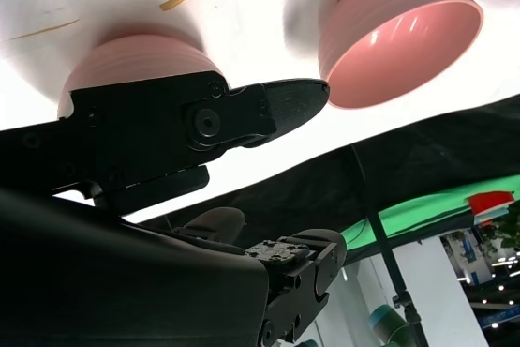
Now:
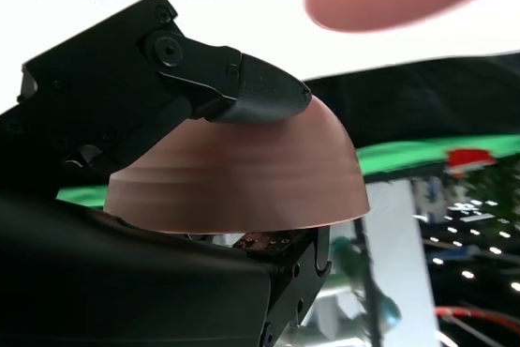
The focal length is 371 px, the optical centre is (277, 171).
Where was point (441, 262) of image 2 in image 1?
[497, 325]
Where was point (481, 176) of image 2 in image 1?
[514, 225]
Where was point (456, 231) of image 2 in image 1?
[505, 288]
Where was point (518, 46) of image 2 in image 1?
[504, 94]
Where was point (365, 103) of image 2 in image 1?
[381, 168]
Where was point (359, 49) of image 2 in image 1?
[367, 120]
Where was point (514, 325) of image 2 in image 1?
out of view
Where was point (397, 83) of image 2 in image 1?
[406, 145]
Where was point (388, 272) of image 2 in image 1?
[443, 342]
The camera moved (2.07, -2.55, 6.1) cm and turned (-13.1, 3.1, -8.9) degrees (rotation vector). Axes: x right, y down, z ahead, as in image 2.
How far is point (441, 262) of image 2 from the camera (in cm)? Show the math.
In image 1: (497, 325)
Lens distortion: small
Corrected for the turn = (497, 325) rotated by (13.1, -3.1, 8.9) degrees = (439, 257)
Shift in y = 257 − 262 = -5 px, too small to triangulate
Depth ≈ 475.7 cm
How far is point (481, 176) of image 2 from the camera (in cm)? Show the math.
In image 1: (514, 225)
Lens distortion: small
Corrected for the turn = (514, 225) rotated by (13.1, -3.1, 8.9) degrees = (479, 172)
Shift in y = 172 − 176 = -4 px, too small to triangulate
Depth ≈ 336.7 cm
